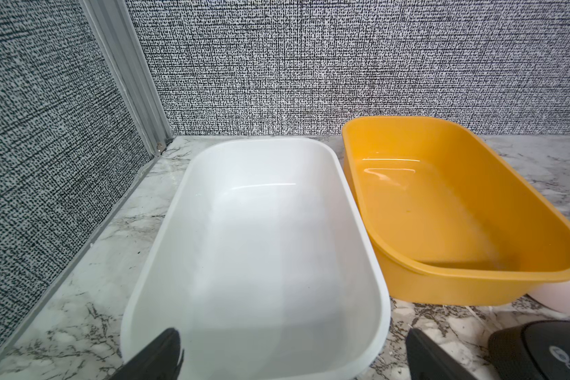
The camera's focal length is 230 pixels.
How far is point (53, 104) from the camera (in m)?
0.284
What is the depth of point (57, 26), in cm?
28.9
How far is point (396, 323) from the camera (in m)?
0.191
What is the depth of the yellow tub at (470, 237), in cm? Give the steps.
Physical span ≈ 22.6 cm
Opposite edges: (431, 117), (501, 304)
Span in the image = sqrt((501 - 431)^2 + (304 - 117)^2) = 200 px
Distance from the camera = focal length * physical span / span in the image = 230 * 22.6 / 200 = 26.0 cm
